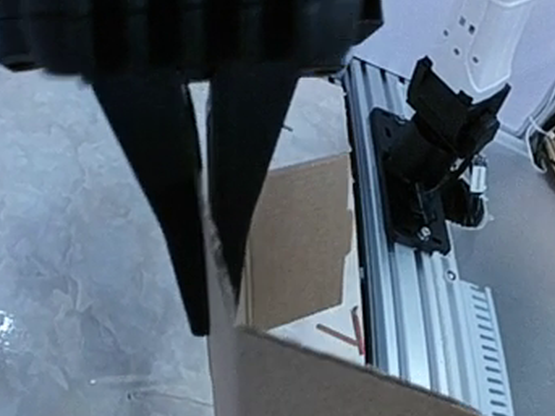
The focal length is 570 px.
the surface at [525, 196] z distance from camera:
69 centimeters
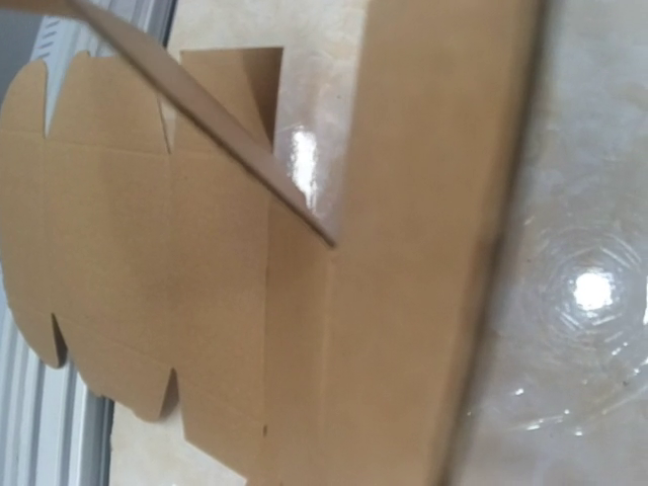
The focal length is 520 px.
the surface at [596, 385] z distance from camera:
20 centimeters
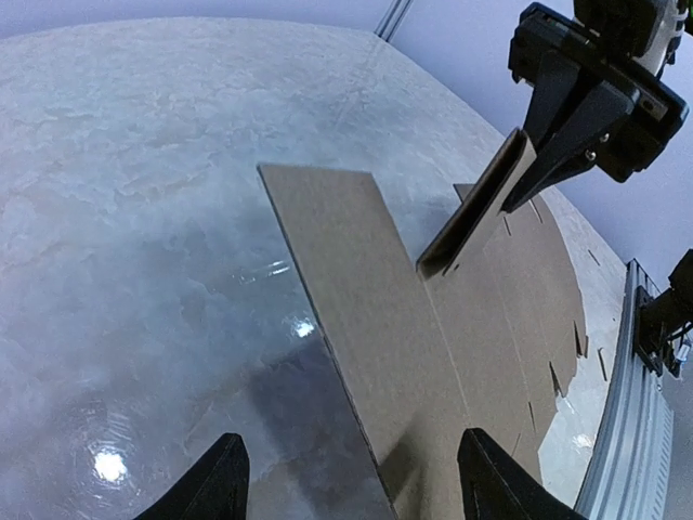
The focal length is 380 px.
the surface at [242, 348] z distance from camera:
20 centimeters
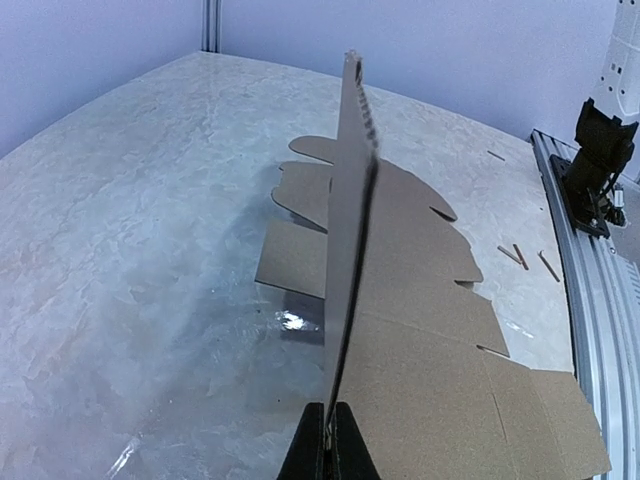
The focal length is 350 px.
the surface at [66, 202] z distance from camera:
30 centimeters
